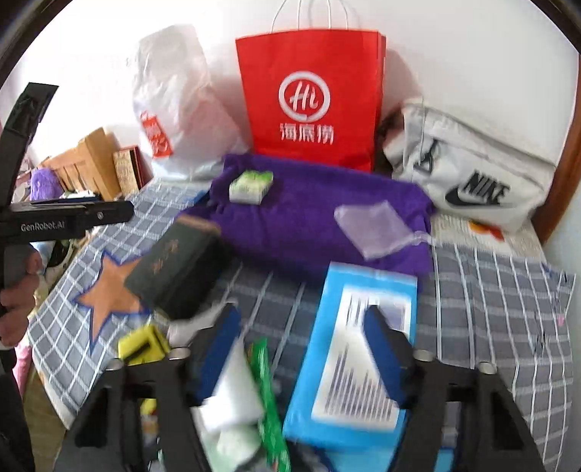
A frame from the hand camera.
d(the white packet at pixel x=239, y=400, the purple towel at pixel x=315, y=213) (inches) = 10.7
depth reading for the yellow pouch at pixel x=142, y=345 (inches) = 7.9
distance from the dark green box at pixel x=174, y=262 to the blue pack at pixel x=357, y=354 (inches) = 7.9
the purple towel at pixel x=315, y=213 z-depth (inches) = 13.8
viewer distance to the white packet at pixel x=239, y=400 (inches) = 5.7
more remote of the white Nike bag at pixel x=475, y=171 and the dark green box at pixel x=174, y=262 = white Nike bag
farther of the blue pack at pixel x=357, y=354 and the green tissue pack at pixel x=251, y=186 = green tissue pack
point x=244, y=215 depth estimate (inches) = 14.0
